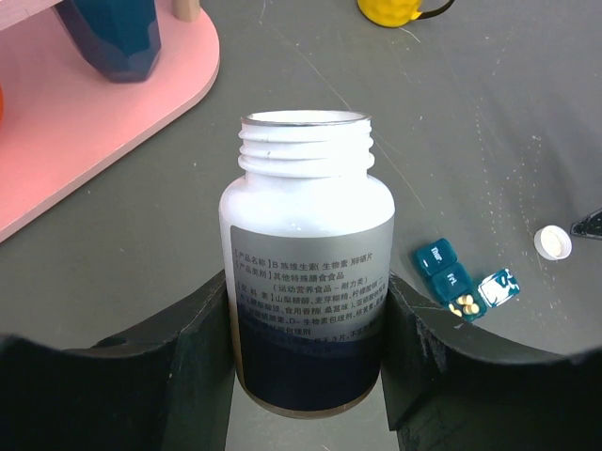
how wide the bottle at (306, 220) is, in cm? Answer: 4.8cm
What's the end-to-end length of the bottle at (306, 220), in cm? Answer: 9.4cm
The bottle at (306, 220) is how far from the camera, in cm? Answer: 9.2cm
